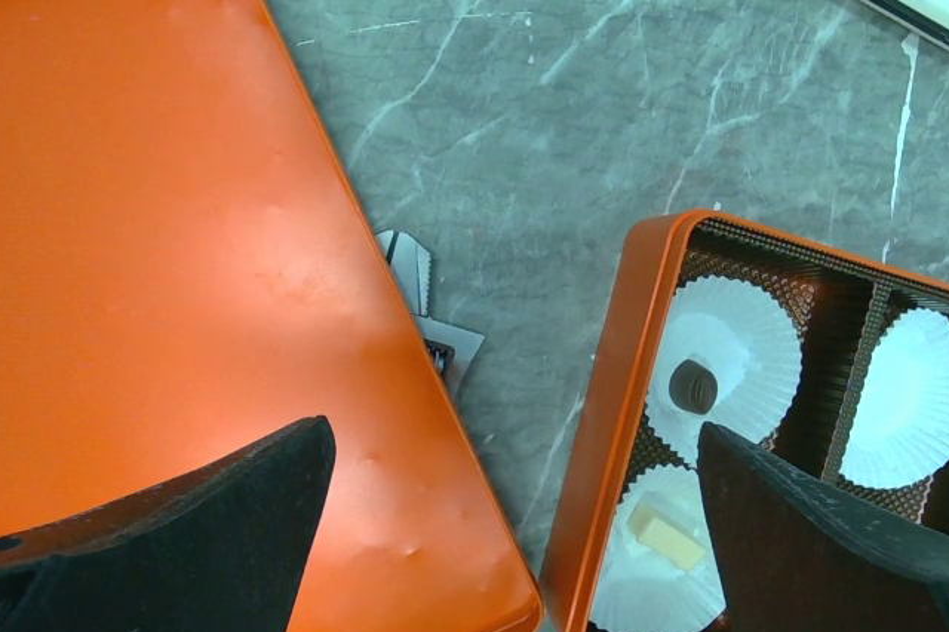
In a 180-degree rotated copy of this photo, is the gripper to the right of the orange lid?
Answer:
no
Which sideways error, left or right from the camera's view, does the gripper have when the orange lid is the reference?
Answer:
right
